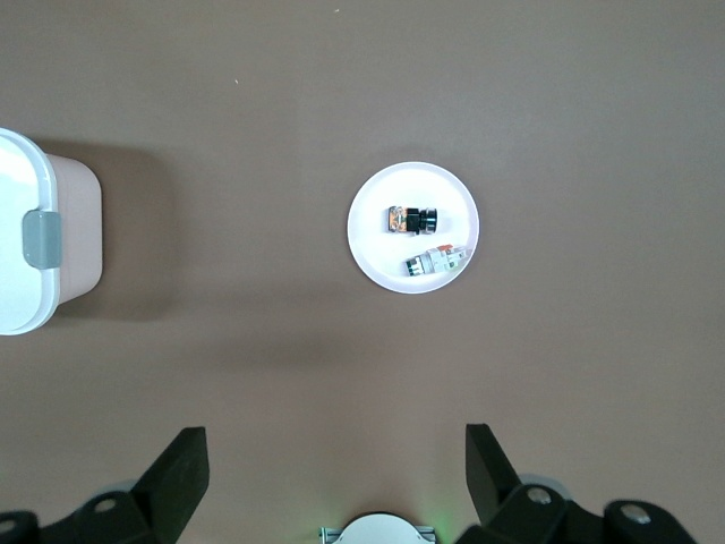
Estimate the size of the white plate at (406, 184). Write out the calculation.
Actual size ≈ 18.4 cm
Edge pixels: (413, 162), (413, 292)
Size in pixels = 292 - 162 = 130 px
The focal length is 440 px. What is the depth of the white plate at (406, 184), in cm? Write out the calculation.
Depth = focal length × actual size / size in pixels = 440 × 18.4 / 130 = 62.3 cm
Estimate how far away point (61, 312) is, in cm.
66.2
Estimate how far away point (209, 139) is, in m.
0.620
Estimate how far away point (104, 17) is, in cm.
59.8
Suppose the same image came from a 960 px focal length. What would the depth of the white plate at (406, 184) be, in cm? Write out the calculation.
Depth = focal length × actual size / size in pixels = 960 × 18.4 / 130 = 135.9 cm
